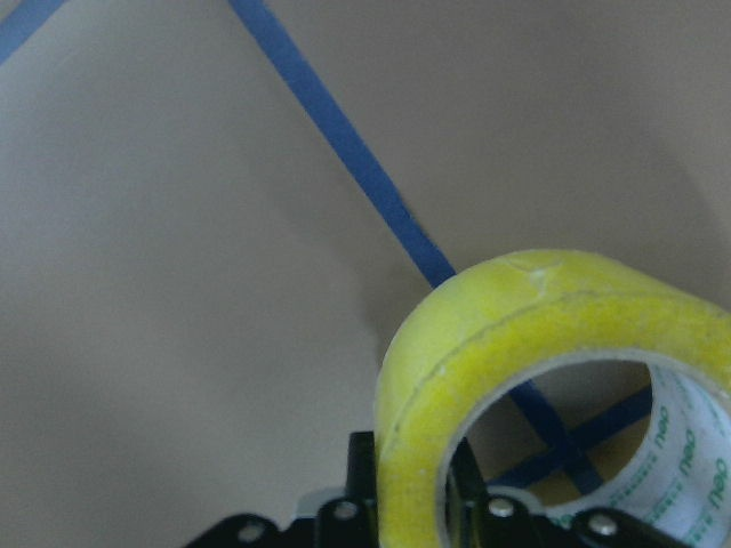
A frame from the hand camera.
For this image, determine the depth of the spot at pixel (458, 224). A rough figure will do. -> roughly 184 mm
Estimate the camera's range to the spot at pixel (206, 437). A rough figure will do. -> roughly 211 mm
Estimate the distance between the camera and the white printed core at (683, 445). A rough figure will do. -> roughly 166 mm
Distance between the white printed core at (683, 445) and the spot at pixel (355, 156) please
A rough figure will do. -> roughly 140 mm
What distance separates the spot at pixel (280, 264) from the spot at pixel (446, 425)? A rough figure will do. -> roughly 89 mm
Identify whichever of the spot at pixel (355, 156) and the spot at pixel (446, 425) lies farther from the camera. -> the spot at pixel (355, 156)
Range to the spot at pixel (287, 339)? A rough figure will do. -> roughly 199 mm
